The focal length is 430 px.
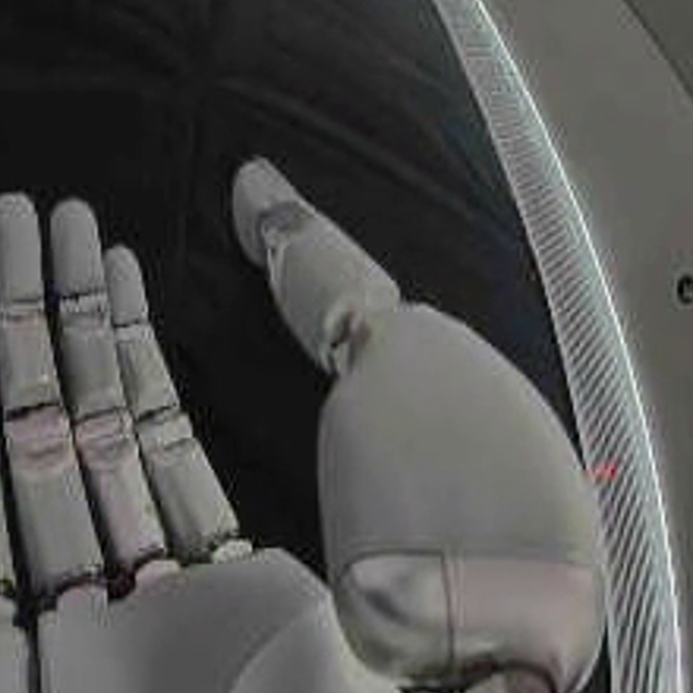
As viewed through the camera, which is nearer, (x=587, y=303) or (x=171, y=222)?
(x=171, y=222)

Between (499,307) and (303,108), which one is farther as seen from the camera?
(499,307)

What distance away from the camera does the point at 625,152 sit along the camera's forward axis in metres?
1.344

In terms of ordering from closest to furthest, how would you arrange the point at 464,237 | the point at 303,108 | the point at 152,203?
the point at 152,203 → the point at 303,108 → the point at 464,237

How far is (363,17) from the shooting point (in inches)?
58.05

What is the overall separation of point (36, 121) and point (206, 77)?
1.344 ft

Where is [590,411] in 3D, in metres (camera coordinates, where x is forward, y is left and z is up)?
(1.378, -0.852, -0.184)

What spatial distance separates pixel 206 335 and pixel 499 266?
114.3 centimetres

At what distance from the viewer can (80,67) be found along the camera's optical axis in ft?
2.133

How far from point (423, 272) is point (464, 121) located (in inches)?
36.00

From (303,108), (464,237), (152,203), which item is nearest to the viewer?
(152,203)

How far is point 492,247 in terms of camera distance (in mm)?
1517

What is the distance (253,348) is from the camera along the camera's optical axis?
756 mm

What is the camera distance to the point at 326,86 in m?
1.148

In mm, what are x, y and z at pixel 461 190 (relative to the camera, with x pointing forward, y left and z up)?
(1496, -427, 443)

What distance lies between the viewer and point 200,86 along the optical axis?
2.761 ft

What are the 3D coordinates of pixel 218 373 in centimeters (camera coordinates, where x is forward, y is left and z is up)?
(69.7, 21.4, -3.7)

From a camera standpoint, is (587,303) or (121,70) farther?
(587,303)

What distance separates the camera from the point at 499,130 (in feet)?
6.152

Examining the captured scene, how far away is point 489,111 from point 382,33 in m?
0.676

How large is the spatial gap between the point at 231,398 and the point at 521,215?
155.4 cm

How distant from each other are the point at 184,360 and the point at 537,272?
5.014 ft

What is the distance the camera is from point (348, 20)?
1.382 metres
